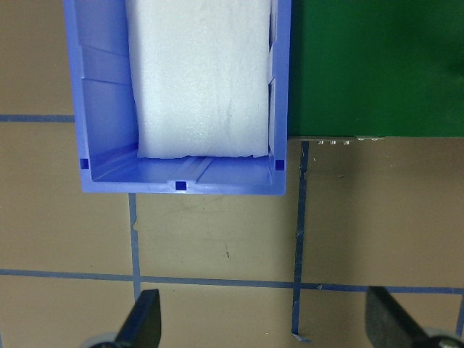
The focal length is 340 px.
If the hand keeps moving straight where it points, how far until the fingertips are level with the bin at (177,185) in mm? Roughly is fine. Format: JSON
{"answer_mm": 169}
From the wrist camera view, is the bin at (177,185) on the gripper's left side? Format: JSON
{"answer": true}
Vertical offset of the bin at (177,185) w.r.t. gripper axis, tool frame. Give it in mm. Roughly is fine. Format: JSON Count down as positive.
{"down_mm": -28}
